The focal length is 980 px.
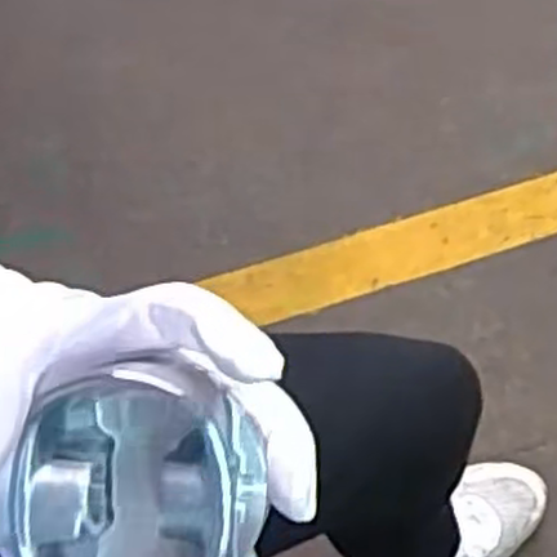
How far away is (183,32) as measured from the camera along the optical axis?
1307 mm

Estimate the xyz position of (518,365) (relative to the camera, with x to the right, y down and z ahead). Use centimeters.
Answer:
(27.5, 9.9, 111.8)

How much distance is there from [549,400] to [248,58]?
577 millimetres

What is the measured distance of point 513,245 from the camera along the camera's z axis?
1167 mm

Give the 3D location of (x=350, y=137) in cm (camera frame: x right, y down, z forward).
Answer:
(9.1, -17.9, 123.5)

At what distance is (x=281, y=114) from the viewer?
48.70 inches

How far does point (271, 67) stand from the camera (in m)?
1.271

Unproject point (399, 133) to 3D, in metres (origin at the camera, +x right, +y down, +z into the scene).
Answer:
(0.153, -0.184, 1.234)

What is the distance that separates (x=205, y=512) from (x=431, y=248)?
909 mm

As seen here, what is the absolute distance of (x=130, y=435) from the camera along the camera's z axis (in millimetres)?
311

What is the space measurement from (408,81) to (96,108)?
401 mm

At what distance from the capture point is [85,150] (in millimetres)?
1194

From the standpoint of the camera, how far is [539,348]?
44.46 inches

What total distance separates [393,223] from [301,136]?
0.548ft

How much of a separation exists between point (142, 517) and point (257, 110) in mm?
962

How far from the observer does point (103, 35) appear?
1.317m

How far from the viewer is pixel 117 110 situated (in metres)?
1.221
